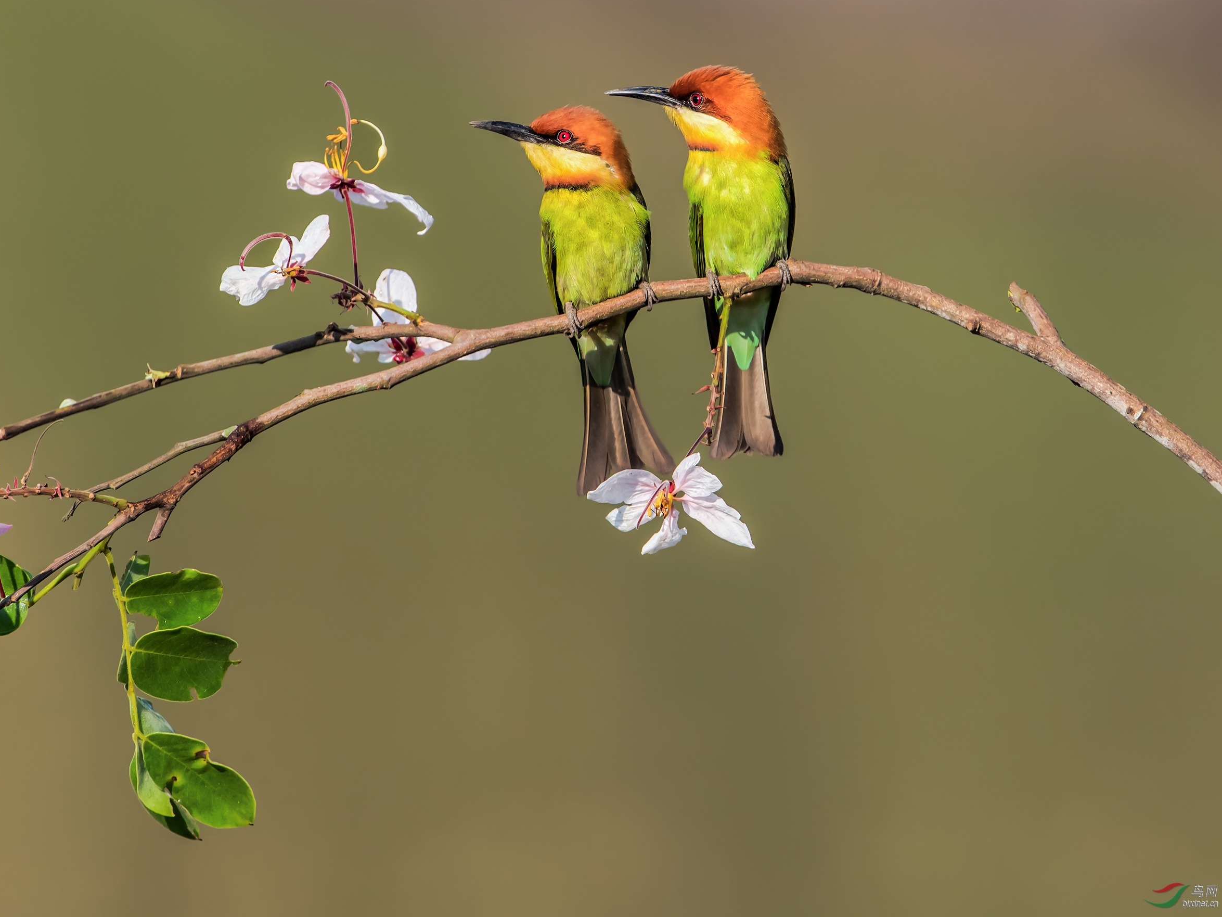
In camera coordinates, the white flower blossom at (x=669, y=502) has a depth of 64.7 centimetres.
